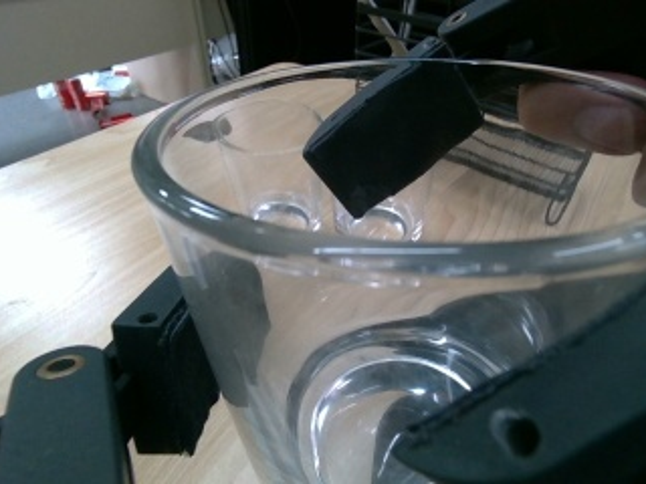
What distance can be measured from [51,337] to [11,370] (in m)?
0.023

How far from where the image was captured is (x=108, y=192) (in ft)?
1.210

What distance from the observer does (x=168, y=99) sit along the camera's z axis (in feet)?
6.966

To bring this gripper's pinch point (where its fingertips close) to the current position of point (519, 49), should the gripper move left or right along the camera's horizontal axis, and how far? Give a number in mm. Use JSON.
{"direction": "right", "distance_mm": 30}

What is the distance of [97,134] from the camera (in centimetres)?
45.0

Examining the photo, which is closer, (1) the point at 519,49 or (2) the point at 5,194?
(1) the point at 519,49

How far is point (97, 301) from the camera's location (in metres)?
0.276

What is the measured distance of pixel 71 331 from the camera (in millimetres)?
258

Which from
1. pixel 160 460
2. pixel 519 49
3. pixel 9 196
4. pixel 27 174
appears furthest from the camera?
pixel 27 174

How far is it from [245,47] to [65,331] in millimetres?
1410

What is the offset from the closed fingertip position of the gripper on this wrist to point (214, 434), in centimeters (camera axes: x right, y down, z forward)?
(-6.9, 8.4, 9.7)

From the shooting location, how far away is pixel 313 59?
1508 millimetres

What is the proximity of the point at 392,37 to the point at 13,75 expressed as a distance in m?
1.453

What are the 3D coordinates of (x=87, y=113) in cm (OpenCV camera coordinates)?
(-105.6, -57.9, 204.0)

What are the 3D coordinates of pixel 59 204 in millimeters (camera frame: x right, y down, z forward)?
(-205, -29, 356)

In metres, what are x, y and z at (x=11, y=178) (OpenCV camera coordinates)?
(-0.263, -0.054, 0.387)

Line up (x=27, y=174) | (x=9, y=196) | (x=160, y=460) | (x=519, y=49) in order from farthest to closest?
(x=27, y=174), (x=9, y=196), (x=160, y=460), (x=519, y=49)

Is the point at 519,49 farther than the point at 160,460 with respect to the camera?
No

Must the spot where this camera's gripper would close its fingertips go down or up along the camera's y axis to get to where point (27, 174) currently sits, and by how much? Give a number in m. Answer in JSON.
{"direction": "up", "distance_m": 0.065}

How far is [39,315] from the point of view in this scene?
0.268 m

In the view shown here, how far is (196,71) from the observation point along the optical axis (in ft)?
6.173

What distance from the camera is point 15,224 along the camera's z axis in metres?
0.337

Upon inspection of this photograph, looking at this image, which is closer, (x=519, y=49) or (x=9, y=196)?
(x=519, y=49)

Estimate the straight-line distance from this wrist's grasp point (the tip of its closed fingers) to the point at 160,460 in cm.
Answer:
15.7

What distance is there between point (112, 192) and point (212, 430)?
9.33 inches

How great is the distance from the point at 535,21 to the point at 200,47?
76.50 inches

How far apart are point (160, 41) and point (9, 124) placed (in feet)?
2.697
